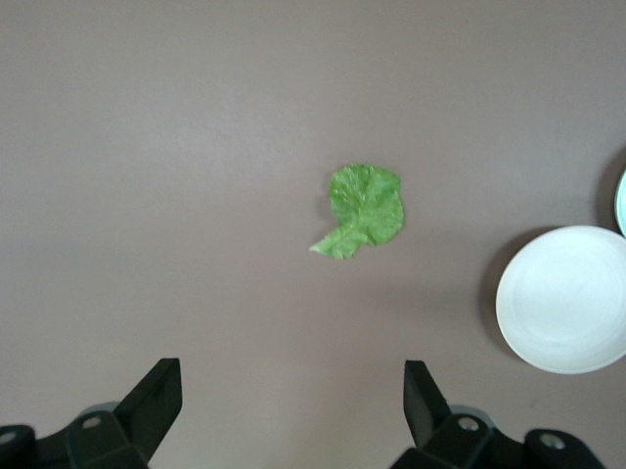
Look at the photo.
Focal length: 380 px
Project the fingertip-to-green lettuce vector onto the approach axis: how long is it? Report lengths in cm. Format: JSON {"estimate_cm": 42.3}
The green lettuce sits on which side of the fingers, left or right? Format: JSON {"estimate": "right"}
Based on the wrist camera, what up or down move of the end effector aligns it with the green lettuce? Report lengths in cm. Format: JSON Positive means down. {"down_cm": -9.8}
